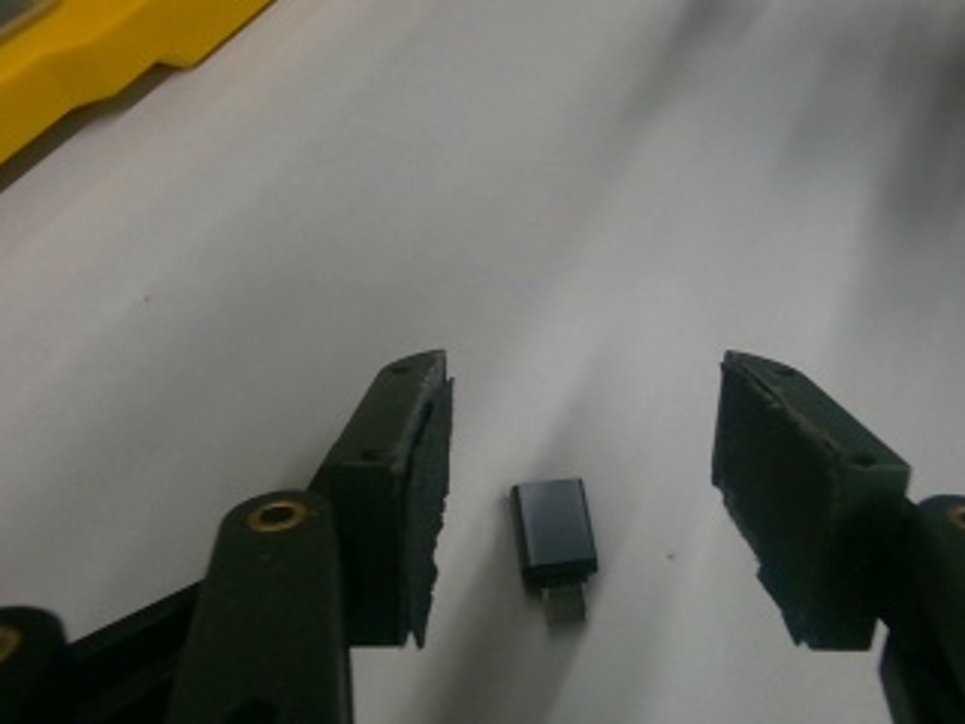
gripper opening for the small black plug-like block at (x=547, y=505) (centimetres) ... 1.5
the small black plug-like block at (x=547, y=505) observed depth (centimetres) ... 12.9
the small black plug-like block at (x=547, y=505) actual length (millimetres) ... 27
